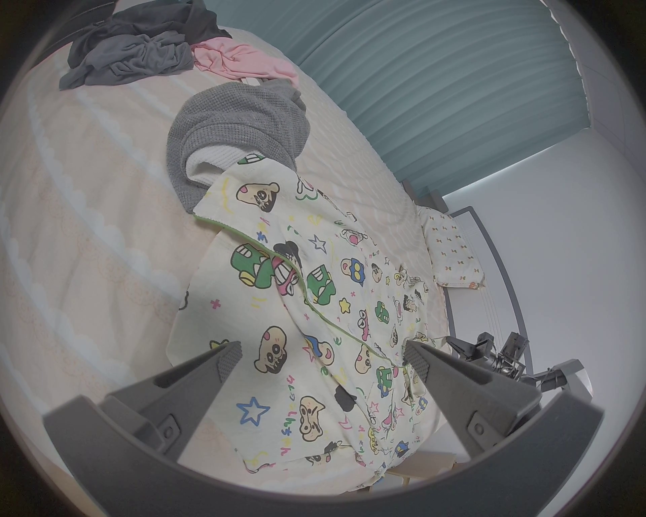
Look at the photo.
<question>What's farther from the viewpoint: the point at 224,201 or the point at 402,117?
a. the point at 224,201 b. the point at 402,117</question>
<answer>b</answer>
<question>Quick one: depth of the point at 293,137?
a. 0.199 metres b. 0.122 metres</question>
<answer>a</answer>
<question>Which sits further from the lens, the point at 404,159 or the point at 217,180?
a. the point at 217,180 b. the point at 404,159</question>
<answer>b</answer>
